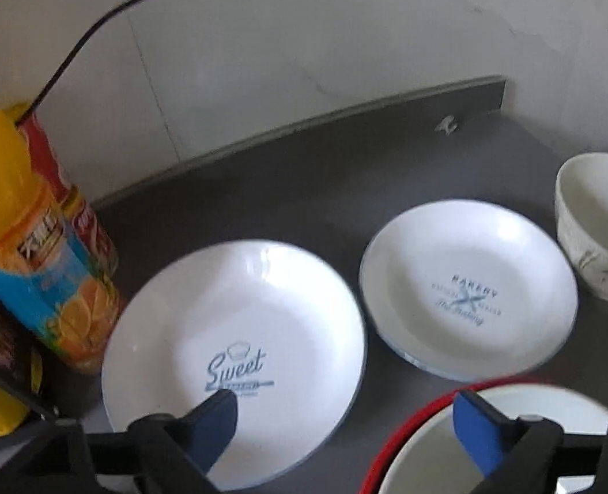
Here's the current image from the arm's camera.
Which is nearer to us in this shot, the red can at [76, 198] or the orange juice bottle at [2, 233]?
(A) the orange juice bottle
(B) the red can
(A) the orange juice bottle
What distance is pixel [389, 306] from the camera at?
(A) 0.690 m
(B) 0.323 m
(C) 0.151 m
(B) 0.323 m
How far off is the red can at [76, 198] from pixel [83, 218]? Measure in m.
0.020 m
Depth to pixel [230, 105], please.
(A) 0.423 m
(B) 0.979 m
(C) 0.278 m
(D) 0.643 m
(A) 0.423 m
